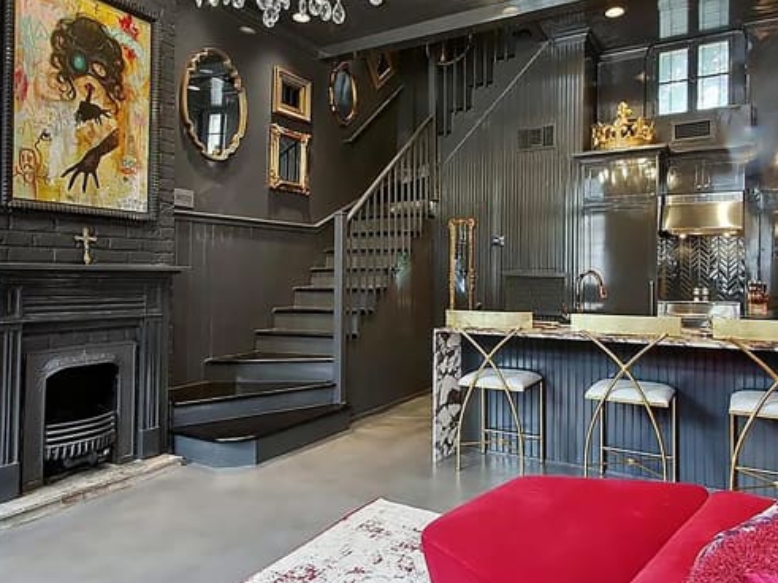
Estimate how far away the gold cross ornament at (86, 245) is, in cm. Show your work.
Edges: (82, 228), (94, 261)
True span ≈ 23.5 cm
Span in the image = √((94 - 82)² + (261 - 228)²) = 35 px
Focal length ≈ 590 px
Depth = focal length × true span / span in the image = 590 × 23.5 / 35 = 396.1 cm
